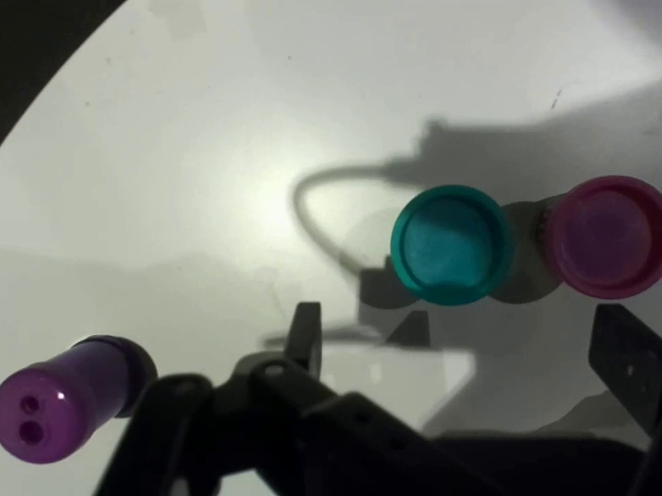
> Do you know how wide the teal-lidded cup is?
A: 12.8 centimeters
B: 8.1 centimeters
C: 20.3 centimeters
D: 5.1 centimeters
D
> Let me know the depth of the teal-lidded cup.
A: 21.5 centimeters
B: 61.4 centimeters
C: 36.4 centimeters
A
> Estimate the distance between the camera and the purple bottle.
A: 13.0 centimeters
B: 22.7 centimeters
B
